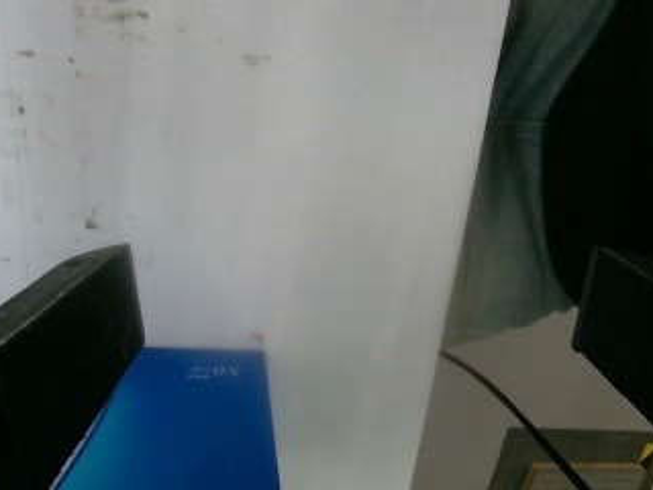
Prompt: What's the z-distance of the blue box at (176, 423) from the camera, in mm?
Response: 241 mm

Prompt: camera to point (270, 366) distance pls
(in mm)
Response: 329 mm

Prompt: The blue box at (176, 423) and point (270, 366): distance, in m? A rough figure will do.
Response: 0.10 m

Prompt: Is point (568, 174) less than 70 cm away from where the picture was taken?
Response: yes

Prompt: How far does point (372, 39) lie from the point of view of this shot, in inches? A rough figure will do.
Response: 11 in

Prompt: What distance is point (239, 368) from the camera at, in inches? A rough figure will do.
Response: 12 in

